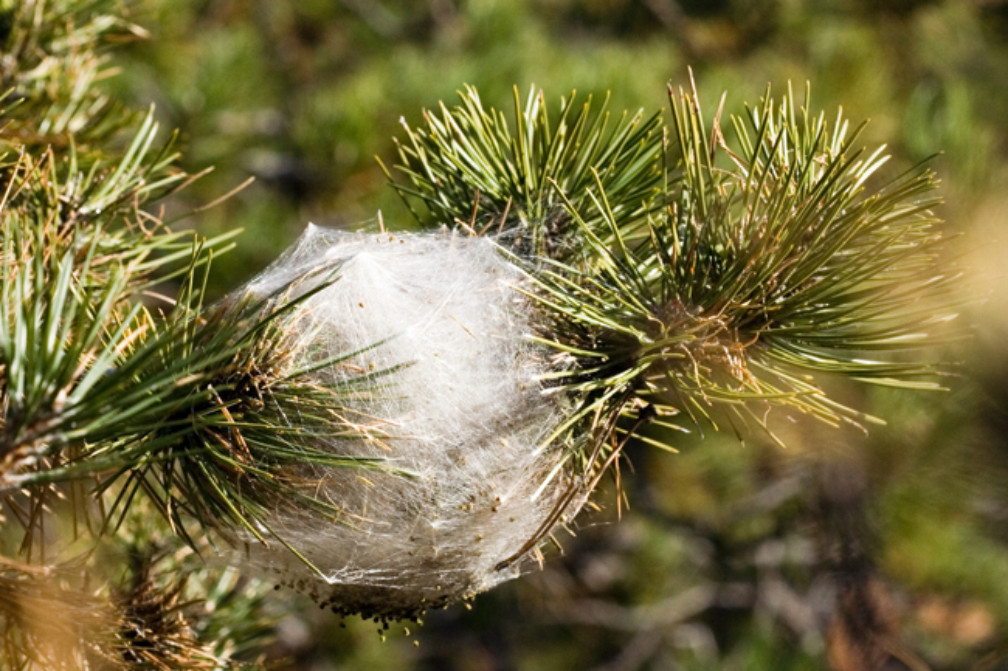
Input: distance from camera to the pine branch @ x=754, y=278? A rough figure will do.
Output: about 20 in
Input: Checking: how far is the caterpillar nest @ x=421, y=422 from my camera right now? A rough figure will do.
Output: about 21 in
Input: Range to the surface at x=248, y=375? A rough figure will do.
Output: about 19 in
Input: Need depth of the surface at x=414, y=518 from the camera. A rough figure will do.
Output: about 21 in
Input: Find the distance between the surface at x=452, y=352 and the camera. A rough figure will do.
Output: about 21 in
